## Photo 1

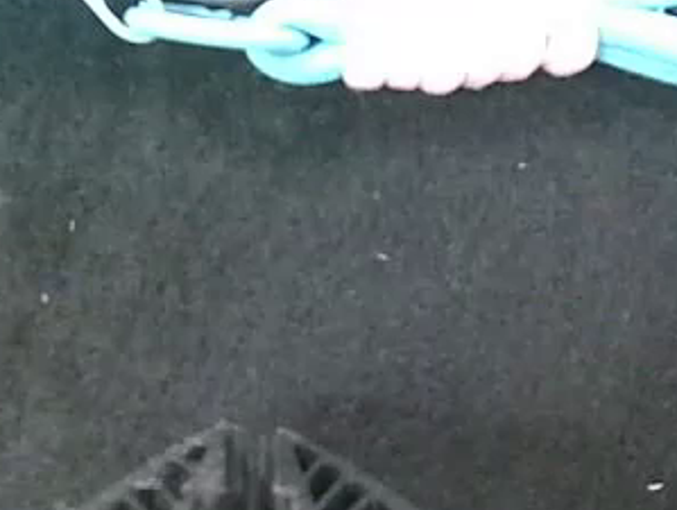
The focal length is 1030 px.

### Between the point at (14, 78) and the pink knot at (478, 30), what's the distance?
approximately 6.4 cm

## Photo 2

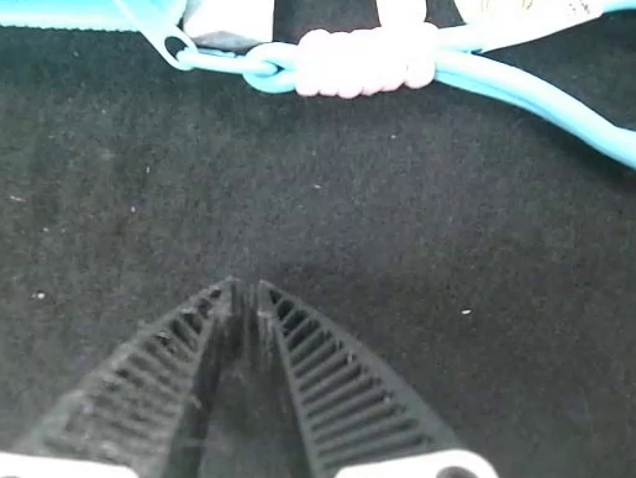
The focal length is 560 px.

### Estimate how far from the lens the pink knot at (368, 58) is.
approximately 13.6 cm

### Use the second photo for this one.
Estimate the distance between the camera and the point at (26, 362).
approximately 13.5 cm

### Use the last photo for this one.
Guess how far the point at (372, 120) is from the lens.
approximately 14.3 cm

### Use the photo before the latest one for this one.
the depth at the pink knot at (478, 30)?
approximately 13.9 cm

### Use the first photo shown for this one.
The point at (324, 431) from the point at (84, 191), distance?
approximately 4.7 cm

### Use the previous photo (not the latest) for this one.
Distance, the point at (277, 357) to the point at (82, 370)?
approximately 2.7 cm

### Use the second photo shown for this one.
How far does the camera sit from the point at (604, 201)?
approximately 14.6 cm

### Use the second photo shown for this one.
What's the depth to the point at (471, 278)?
approximately 14.3 cm

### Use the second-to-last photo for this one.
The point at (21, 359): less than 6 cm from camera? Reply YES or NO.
NO

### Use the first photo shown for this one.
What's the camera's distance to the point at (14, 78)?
approximately 14.3 cm

